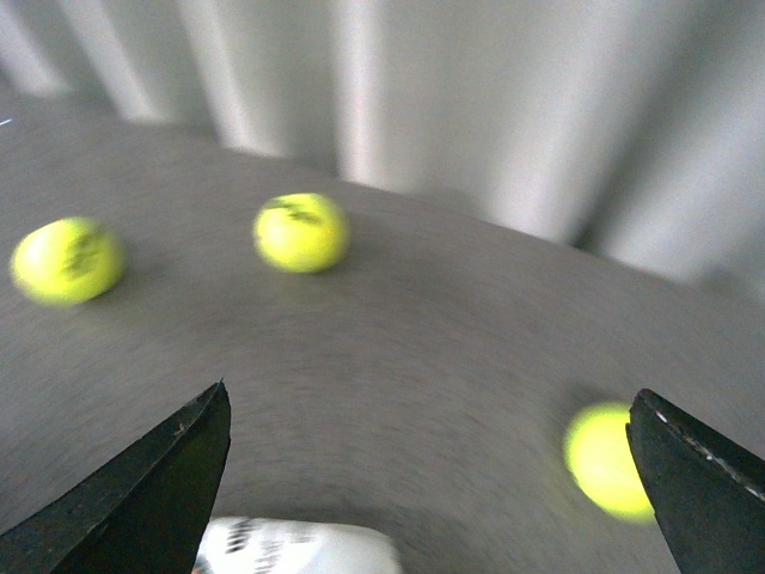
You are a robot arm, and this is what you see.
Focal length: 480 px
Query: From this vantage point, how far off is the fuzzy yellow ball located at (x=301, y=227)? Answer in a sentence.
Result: The fuzzy yellow ball located at (x=301, y=227) sits about 38.3 centimeters away.
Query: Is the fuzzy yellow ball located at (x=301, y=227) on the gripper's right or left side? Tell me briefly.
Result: Left, no doubt.
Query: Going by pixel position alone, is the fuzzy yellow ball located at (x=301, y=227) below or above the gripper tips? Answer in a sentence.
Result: In the image, the fuzzy yellow ball located at (x=301, y=227) is above the gripper tips.
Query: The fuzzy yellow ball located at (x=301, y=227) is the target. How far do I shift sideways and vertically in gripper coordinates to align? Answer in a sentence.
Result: To center the fuzzy yellow ball located at (x=301, y=227) on the tool axis, the gripper moves 7.4 centimeters left and 7.7 centimeters down.
